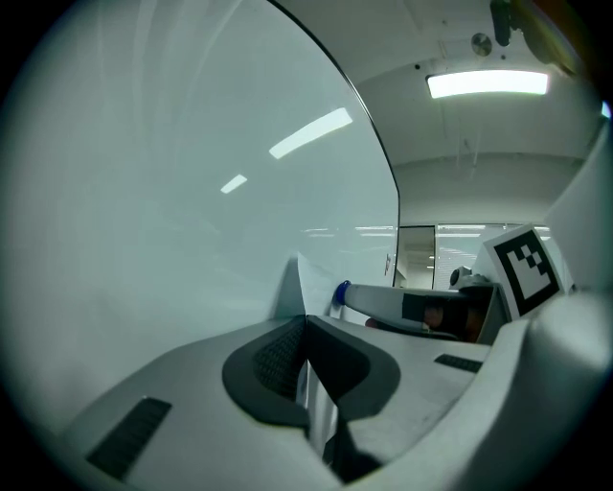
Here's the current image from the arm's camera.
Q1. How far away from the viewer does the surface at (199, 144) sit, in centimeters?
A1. 5.3

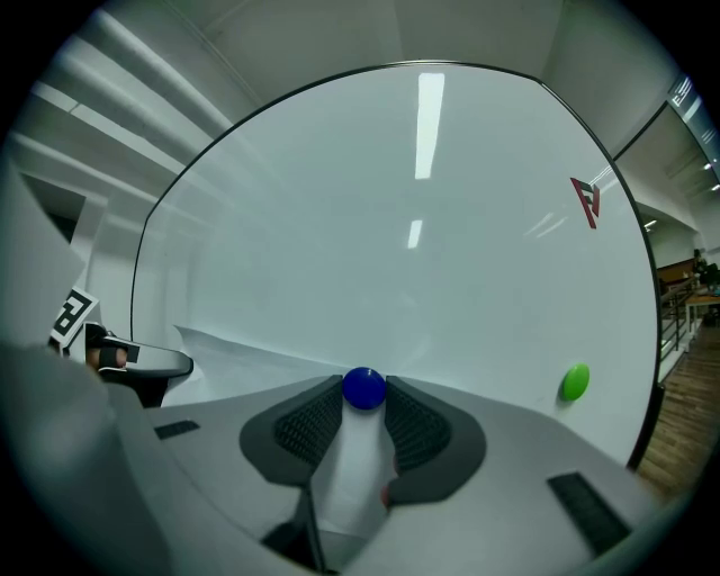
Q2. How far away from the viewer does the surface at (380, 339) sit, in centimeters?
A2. 10.5

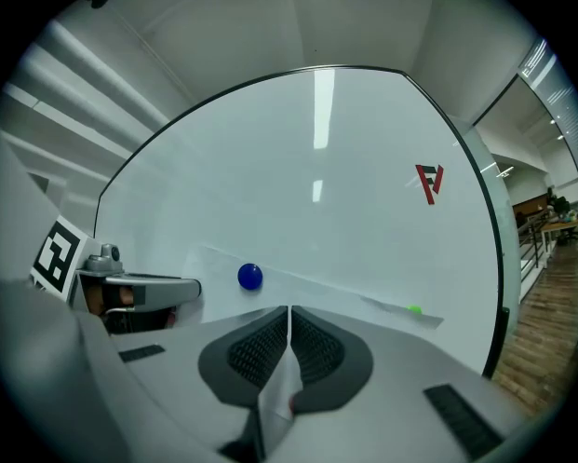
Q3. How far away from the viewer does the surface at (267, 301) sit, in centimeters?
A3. 14.2

